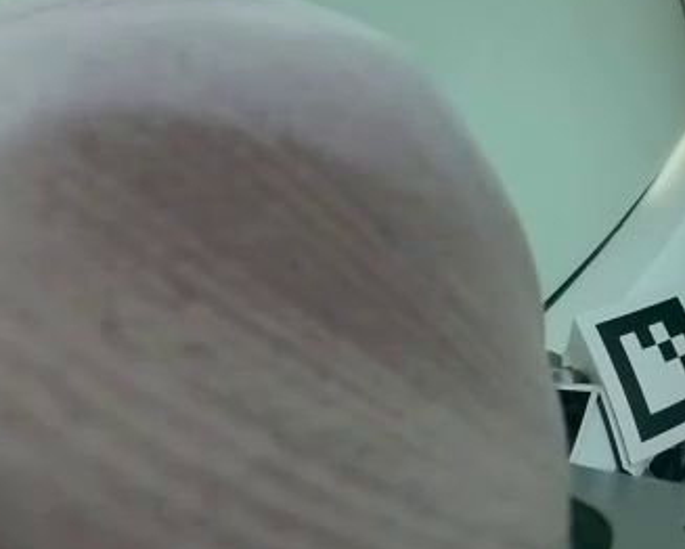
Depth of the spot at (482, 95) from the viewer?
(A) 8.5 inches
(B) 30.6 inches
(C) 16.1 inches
B
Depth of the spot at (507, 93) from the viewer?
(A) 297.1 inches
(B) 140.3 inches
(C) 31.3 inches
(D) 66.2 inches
C
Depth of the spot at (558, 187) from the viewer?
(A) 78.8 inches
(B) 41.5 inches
B
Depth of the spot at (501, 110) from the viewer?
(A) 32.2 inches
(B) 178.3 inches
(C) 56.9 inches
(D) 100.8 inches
A
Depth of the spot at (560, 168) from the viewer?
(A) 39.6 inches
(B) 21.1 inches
A
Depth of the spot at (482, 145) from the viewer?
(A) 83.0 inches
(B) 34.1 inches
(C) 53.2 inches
B
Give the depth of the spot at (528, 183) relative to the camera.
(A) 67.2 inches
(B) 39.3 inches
B
